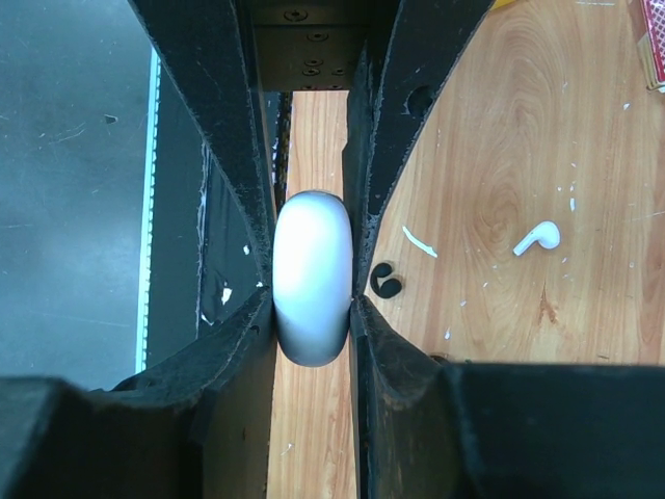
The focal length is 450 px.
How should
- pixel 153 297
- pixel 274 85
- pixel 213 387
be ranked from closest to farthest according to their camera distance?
pixel 213 387, pixel 274 85, pixel 153 297

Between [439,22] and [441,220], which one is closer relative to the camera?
[439,22]

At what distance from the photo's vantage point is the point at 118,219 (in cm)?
41.4

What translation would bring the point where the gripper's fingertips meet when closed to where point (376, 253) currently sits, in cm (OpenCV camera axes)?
(4.0, -1.4, 19.5)

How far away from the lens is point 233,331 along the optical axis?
10.8 centimetres

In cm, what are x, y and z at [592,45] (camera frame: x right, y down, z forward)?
(17.3, -13.5, 29.3)

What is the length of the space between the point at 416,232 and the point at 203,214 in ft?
0.600

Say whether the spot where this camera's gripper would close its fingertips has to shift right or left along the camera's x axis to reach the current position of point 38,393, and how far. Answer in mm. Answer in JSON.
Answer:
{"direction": "left", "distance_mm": 16}

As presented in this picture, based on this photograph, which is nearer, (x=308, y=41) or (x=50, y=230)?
(x=308, y=41)

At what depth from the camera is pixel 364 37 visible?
124 millimetres

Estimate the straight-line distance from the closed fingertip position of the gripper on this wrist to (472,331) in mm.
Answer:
211

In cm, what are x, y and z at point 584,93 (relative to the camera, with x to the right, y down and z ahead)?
(16.9, -10.4, 29.5)

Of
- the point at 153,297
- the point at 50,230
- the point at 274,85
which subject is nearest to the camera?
the point at 274,85

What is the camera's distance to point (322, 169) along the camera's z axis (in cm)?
35.4

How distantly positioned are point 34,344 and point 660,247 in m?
0.557

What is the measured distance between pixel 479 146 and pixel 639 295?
145 mm

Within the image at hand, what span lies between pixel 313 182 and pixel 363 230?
0.222 m

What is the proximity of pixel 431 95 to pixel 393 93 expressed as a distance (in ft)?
0.036

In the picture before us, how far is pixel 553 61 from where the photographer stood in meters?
0.300

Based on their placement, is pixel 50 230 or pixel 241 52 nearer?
pixel 241 52

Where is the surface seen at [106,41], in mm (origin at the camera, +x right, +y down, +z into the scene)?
(-209, -193, 408)

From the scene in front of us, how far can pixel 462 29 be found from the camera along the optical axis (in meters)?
0.095

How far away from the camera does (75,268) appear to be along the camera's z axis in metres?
0.434

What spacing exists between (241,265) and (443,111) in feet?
0.665

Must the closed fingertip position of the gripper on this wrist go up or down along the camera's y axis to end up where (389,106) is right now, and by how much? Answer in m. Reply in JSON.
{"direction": "up", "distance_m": 0.053}

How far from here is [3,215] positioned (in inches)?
18.12

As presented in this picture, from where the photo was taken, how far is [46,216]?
1.451ft
